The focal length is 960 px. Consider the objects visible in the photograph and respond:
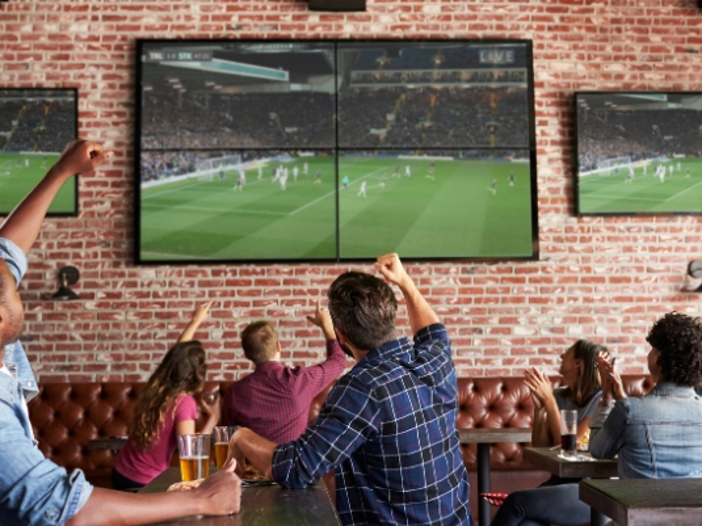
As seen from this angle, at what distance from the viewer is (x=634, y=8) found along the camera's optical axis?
21.1ft

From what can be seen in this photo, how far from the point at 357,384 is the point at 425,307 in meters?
0.52

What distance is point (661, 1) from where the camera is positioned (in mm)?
6455

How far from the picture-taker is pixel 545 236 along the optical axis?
631 centimetres

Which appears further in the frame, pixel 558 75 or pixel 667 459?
pixel 558 75

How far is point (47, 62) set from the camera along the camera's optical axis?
20.8ft

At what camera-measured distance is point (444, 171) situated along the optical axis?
246 inches

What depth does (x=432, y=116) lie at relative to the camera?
6.28m

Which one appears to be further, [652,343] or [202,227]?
[202,227]

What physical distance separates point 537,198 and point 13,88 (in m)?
3.49

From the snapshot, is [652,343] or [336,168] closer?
[652,343]

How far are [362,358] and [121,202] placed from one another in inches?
164

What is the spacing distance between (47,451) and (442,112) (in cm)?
327

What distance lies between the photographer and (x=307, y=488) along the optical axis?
237 centimetres

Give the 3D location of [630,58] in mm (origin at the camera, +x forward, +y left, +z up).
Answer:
(6418, -1888, 1383)

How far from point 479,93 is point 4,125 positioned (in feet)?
10.2

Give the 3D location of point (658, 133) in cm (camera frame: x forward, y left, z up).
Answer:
(634, -205, 87)

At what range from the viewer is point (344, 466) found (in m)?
2.44

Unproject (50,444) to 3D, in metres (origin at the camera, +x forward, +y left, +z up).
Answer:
(5.88, 1.83, -1.10)

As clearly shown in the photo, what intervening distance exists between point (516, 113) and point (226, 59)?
1.93 m

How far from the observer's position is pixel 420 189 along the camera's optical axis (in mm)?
6236
